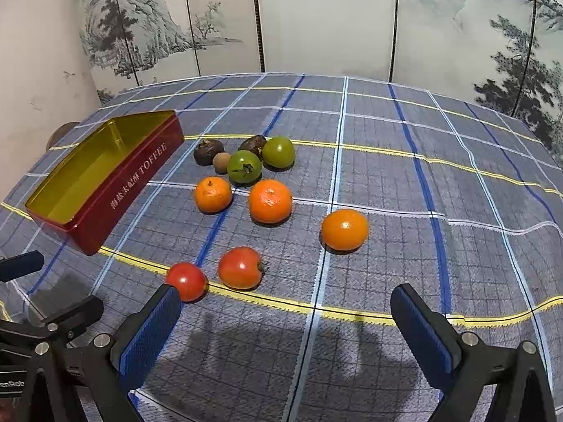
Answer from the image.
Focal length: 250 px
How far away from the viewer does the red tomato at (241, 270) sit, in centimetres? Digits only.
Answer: 17.2
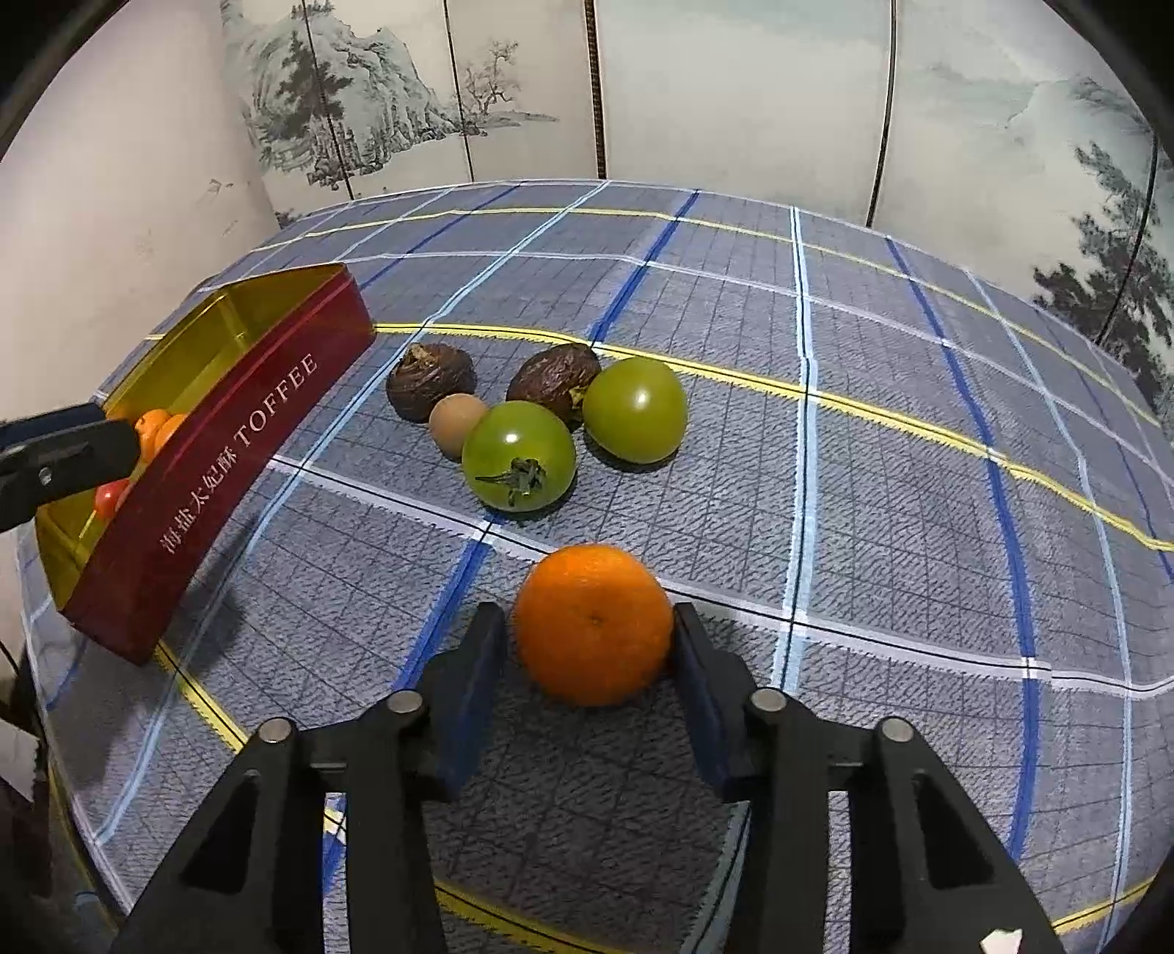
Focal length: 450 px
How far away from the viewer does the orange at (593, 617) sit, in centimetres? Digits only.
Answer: 9.6
